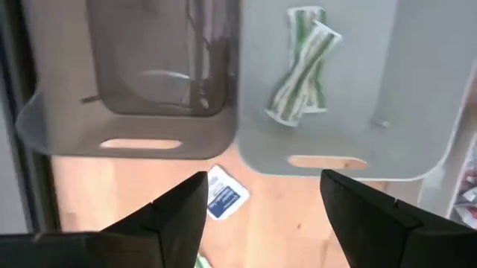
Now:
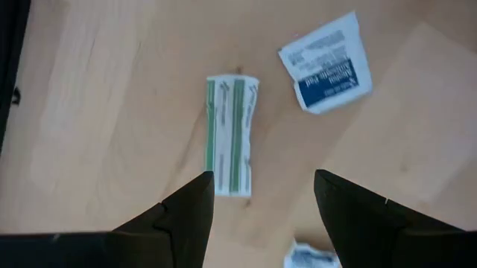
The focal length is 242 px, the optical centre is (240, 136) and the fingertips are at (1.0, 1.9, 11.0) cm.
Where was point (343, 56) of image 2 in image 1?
[223, 186]
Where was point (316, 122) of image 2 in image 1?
[224, 223]
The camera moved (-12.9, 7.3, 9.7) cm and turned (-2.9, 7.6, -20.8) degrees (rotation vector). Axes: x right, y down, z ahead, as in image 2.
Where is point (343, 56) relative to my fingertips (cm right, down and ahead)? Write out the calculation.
Match in image 1: (223, 186)
Lens distortion: small
Without the rotation = (223, 186) rotated by (2.9, -7.6, 20.8) degrees = (176, 159)
Shift in x = 176 - 343 = -167 px
Pixels from centre = 176 - 240 = -64 px
Depth = (focal length * move right - pixels from centre * move ahead) / shift = (242 * (-12.9) - (-64) * 9.7) / (-167) = (-3121.8 - (-620.8)) / (-167) = -2501 / (-167) = 15.0 cm
Right of the camera = (x - centre x) * depth / focal length = (343 - 240) * 15.0 / 242 = 6.4 cm
Down from the camera = (y - centre y) * depth / focal length = (56 - 136) * 15.0 / 242 = -5.0 cm
From the fingertips = (right, down, depth) - fingertips = (6.4, -5.0, 15.0) - (1.0, 1.9, 11.0) = (5.4, -6.9, 4.0) cm
If I closed now, would that point be between the fingertips? no
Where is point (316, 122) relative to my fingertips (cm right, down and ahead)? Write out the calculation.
Match in image 1: (224, 223)
Lens distortion: small
Without the rotation = (224, 223) rotated by (2.9, -7.6, 20.8) degrees = (164, 195)
Shift in x = 164 - 316 = -152 px
Pixels from centre = 164 - 240 = -76 px
Depth = (focal length * move right - pixels from centre * move ahead) / shift = (242 * (-12.9) - (-76) * 9.7) / (-152) = (-3121.8 - (-737.2)) / (-152) = -2384.6 / (-152) = 15.7 cm
Right of the camera = (x - centre x) * depth / focal length = (316 - 240) * 15.7 / 242 = 4.9 cm
Down from the camera = (y - centre y) * depth / focal length = (122 - 136) * 15.7 / 242 = -0.9 cm
From the fingertips = (right, down, depth) - fingertips = (4.9, -0.9, 15.7) - (1.0, 1.9, 11.0) = (3.9, -2.8, 4.7) cm
If I closed now, would that point be between the fingertips? no
